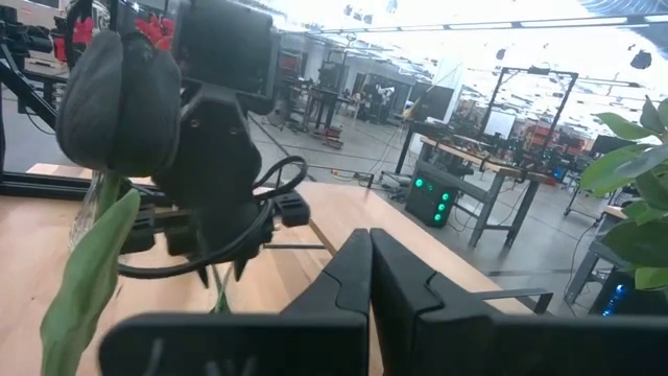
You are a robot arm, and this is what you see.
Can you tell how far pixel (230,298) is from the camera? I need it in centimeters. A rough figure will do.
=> 51
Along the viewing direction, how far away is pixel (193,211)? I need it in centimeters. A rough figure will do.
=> 25
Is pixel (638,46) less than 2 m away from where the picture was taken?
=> no
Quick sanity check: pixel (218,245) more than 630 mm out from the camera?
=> no
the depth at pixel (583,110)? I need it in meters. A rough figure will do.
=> 4.06
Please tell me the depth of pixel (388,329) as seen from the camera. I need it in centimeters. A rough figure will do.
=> 8
